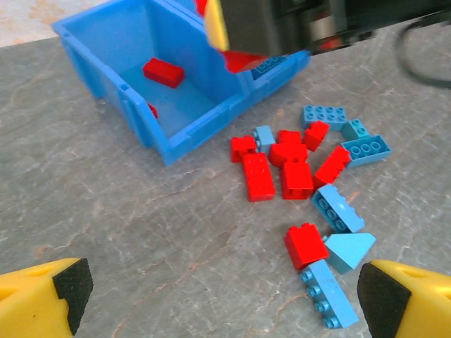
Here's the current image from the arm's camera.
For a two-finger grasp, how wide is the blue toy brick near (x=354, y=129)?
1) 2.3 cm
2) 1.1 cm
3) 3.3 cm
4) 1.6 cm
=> 3
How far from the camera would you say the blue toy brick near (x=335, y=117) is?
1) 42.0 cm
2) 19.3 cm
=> 1
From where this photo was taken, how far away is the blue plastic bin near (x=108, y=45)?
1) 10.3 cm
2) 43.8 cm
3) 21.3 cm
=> 2
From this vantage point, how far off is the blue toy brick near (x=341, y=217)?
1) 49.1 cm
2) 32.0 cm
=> 2
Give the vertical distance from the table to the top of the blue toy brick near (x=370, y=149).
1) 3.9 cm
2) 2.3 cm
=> 2
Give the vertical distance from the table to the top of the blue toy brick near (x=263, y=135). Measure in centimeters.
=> 3.2 cm
